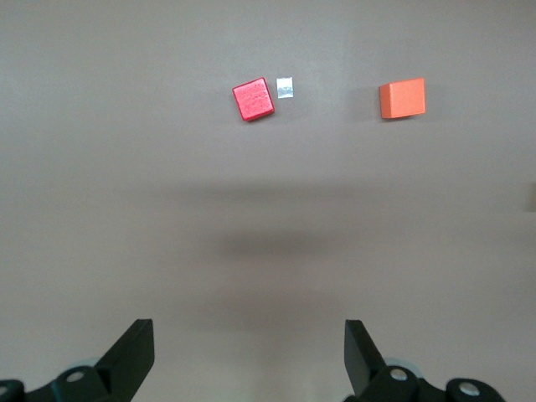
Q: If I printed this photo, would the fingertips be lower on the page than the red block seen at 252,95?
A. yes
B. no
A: A. yes
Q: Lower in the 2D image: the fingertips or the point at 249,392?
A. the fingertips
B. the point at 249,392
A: B. the point at 249,392
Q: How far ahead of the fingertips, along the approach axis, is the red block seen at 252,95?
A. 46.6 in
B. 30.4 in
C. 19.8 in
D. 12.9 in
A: D. 12.9 in
